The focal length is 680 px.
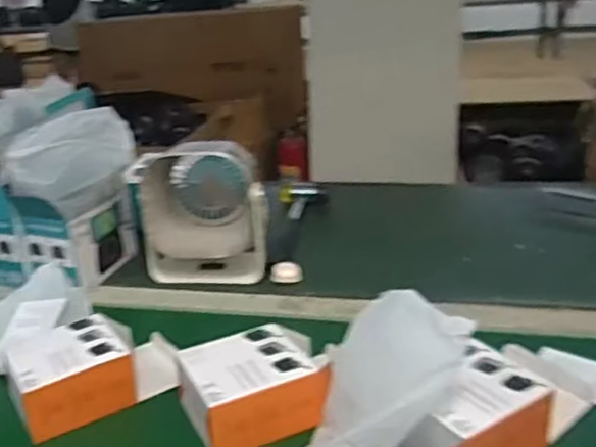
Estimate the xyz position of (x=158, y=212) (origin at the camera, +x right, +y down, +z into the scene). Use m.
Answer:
(-0.192, -0.014, 0.915)

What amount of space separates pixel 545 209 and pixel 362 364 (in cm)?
59.2

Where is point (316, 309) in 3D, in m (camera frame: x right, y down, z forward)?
(0.020, 0.107, 0.852)

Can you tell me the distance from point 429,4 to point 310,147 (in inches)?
29.12

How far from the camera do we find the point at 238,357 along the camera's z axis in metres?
0.66

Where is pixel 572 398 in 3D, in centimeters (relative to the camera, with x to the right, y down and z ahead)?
(24.8, 16.2, 67.2)

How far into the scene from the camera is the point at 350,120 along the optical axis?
270.8cm

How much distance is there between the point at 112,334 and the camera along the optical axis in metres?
0.70

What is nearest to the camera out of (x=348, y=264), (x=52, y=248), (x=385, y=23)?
(x=52, y=248)

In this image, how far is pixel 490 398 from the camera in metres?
0.61

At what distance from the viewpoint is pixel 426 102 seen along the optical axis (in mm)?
2615

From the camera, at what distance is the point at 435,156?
8.792ft

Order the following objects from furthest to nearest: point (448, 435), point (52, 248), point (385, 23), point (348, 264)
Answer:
point (385, 23) → point (348, 264) → point (52, 248) → point (448, 435)

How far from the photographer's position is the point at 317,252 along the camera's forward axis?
111.1 cm

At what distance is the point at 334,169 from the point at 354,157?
10.6cm

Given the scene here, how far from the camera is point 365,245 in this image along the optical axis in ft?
3.56

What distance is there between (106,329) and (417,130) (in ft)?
6.90

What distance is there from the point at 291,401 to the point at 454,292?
418 millimetres

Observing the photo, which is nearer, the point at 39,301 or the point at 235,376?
the point at 235,376

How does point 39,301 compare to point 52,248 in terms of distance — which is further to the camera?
point 52,248

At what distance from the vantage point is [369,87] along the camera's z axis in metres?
2.59

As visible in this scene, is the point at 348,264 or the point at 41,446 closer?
the point at 41,446

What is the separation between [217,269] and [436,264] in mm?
315
